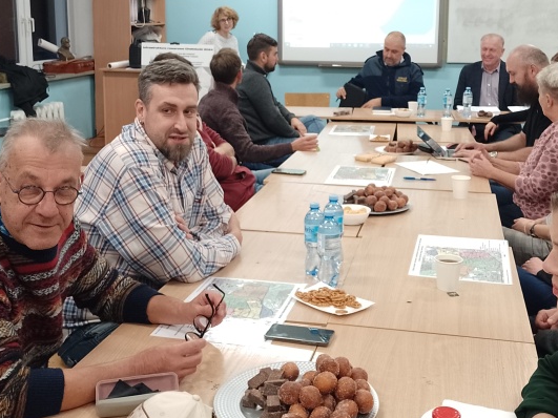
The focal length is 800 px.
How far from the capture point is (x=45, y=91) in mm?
7567

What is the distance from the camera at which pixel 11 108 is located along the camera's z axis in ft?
24.2

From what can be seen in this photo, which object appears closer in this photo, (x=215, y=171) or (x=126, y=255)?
(x=126, y=255)

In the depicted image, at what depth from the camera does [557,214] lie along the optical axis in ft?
5.08

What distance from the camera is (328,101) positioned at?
25.8 ft

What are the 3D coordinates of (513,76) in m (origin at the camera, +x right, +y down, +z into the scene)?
(1.73, -0.98, 5.88)

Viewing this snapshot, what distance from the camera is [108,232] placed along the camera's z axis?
8.85 feet

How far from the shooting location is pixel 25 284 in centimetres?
196

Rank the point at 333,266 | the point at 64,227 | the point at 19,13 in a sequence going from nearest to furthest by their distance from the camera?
the point at 64,227, the point at 333,266, the point at 19,13

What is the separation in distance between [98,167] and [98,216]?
174 millimetres

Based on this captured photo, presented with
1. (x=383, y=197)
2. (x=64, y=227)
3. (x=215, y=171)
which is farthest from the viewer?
(x=215, y=171)

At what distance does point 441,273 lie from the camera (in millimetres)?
2468

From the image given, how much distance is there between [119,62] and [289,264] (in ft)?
20.4

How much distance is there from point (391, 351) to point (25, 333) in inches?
37.0

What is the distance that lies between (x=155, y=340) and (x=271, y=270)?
2.20ft

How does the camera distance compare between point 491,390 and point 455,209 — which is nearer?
point 491,390

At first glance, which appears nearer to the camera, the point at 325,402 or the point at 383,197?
the point at 325,402

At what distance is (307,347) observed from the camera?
208 cm

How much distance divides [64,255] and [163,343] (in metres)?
0.36

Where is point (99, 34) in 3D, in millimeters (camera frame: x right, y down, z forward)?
(-1929, -1880, 8704)

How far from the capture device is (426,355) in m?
2.02

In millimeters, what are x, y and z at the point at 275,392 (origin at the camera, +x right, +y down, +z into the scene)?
(-7, 390, 1693)

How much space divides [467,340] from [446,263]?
1.31 feet
